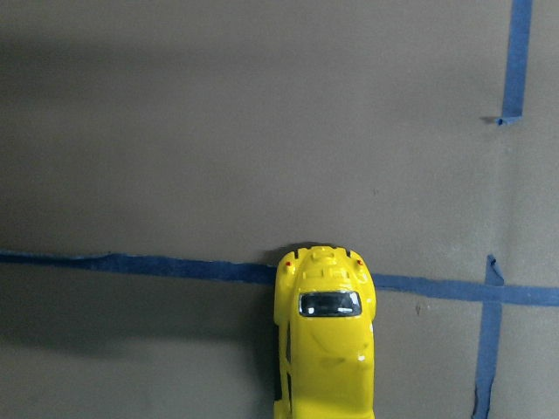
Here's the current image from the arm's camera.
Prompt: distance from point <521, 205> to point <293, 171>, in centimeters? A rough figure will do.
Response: Roughly 12 cm.

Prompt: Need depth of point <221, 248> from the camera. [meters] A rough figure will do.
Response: Somewhere near 0.20 m.

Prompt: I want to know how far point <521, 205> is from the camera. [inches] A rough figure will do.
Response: Somewhere near 8 in.

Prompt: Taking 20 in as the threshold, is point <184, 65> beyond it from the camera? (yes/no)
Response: no

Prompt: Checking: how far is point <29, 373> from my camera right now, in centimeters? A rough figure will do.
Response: 20 cm, roughly.

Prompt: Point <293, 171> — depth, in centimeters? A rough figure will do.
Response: 20 cm or so.

